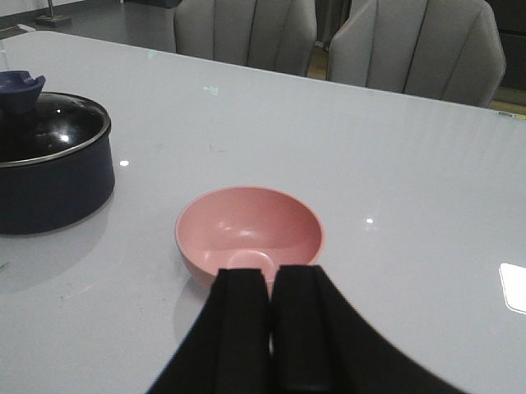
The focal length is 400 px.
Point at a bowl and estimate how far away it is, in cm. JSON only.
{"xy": [238, 226], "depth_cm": 41.8}
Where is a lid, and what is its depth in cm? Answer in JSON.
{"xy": [64, 122], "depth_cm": 43.6}
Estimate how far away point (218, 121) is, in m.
0.68
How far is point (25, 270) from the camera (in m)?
0.38
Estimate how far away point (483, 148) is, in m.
0.66
